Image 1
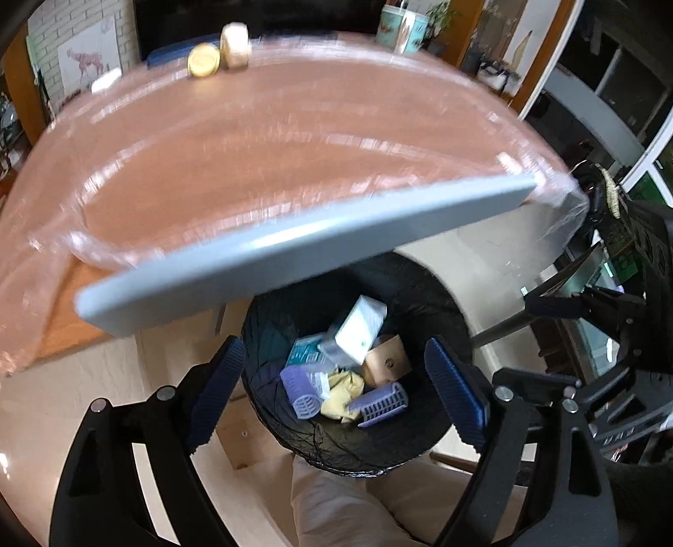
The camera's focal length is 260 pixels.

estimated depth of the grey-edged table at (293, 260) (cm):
11
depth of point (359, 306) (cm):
33
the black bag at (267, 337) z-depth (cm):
28
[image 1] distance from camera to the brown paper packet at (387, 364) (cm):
34
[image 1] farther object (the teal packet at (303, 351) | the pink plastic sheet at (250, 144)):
teal packet
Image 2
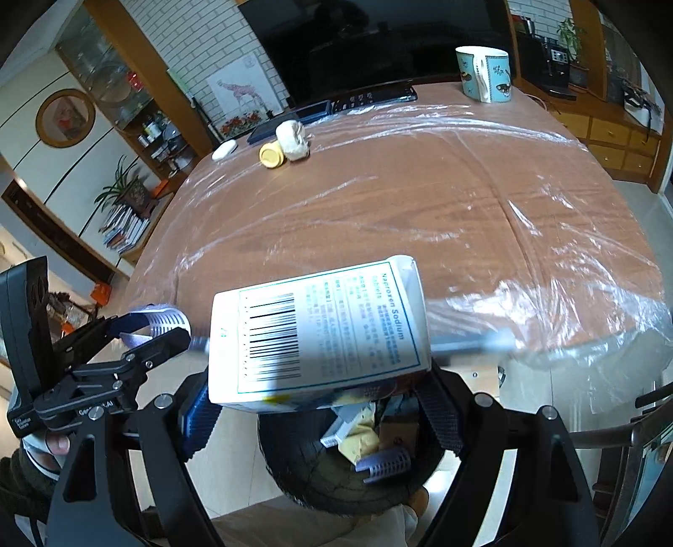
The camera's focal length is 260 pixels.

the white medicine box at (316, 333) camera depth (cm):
9
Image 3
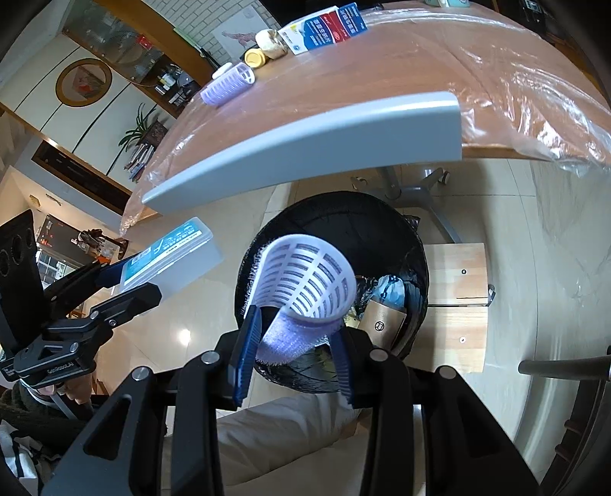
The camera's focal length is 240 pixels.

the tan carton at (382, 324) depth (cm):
29
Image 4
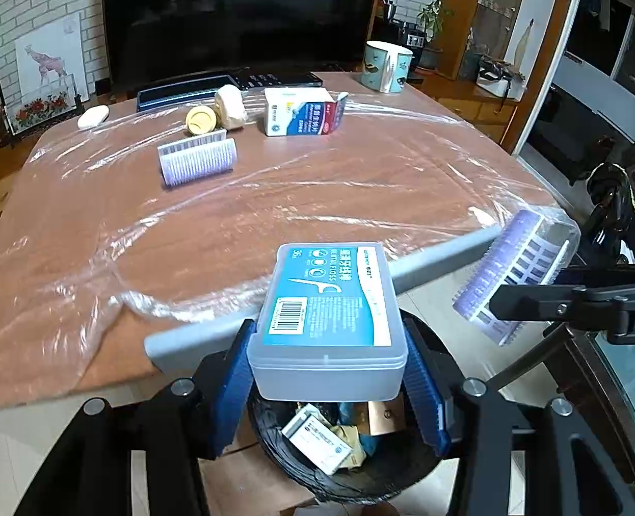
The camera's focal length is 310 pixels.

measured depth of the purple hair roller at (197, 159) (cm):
26
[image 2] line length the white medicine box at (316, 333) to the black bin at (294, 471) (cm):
30
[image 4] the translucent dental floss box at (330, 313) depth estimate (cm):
11
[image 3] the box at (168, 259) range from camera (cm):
14
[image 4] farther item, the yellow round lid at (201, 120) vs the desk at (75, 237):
yellow round lid
